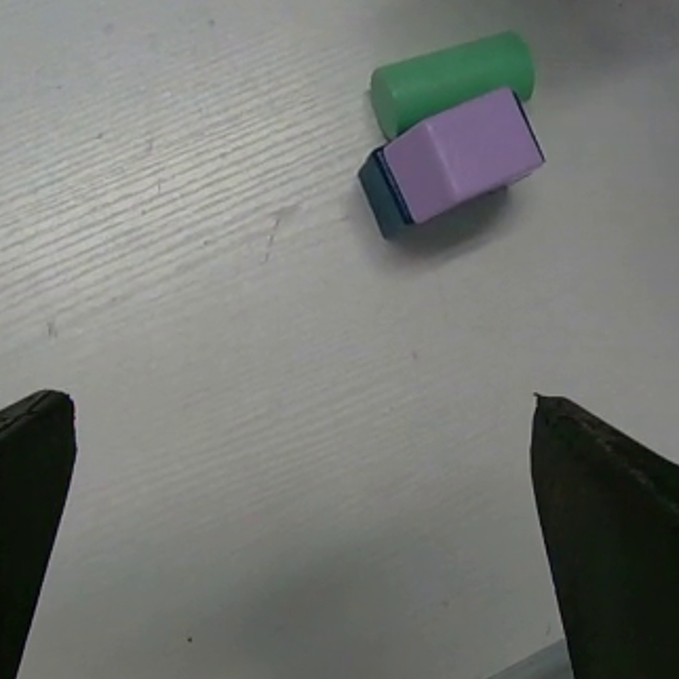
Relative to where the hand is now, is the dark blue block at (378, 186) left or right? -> right
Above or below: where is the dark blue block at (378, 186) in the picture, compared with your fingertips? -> above
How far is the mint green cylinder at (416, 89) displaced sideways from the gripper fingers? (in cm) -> right by 3.8 cm
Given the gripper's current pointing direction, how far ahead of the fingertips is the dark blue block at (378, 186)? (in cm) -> ~15.3 cm
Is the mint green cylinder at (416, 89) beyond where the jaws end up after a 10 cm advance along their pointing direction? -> yes
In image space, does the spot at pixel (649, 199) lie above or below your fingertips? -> above
